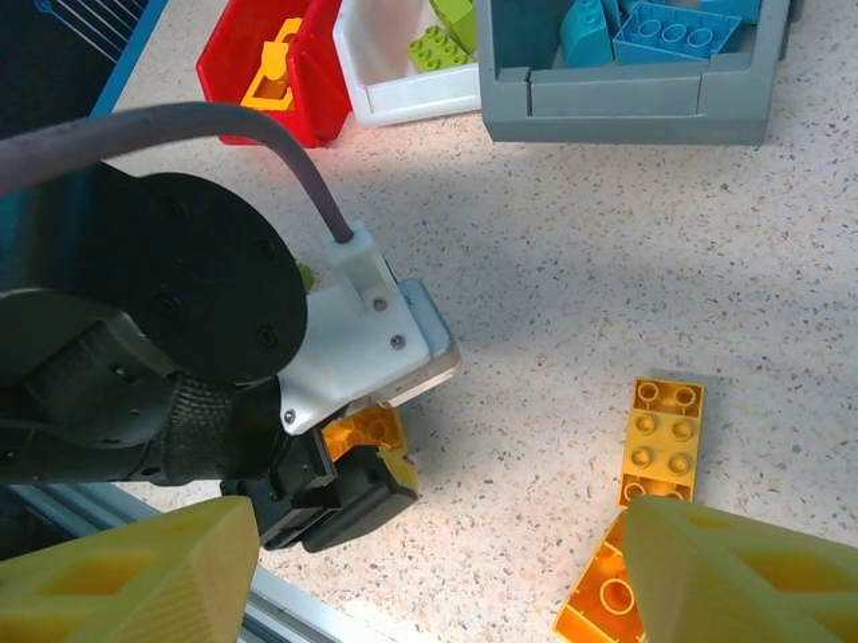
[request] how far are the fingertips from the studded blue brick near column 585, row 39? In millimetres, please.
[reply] The gap is 338 mm.
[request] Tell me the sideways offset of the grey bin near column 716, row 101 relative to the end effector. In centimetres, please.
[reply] Roughly 13.7 cm to the right.
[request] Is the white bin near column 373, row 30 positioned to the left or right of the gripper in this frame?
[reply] From what I can see, left.
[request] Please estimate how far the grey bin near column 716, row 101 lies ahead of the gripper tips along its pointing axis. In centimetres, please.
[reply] The grey bin near column 716, row 101: 20.9 cm.
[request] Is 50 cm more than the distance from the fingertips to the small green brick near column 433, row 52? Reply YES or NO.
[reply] YES.
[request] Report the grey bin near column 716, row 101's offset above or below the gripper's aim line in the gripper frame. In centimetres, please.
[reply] The up/down offset of the grey bin near column 716, row 101 from the tool axis, in the gripper frame, is 5.9 cm up.
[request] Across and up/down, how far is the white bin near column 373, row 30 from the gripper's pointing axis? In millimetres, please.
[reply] To center the white bin near column 373, row 30 on the tool axis, the gripper moves 47 mm to the left and 100 mm up.
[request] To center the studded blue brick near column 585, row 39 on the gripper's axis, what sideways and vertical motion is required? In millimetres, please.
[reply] You'd move 96 mm to the right and 90 mm up.
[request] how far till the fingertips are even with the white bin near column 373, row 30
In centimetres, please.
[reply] 38.6 cm or so.
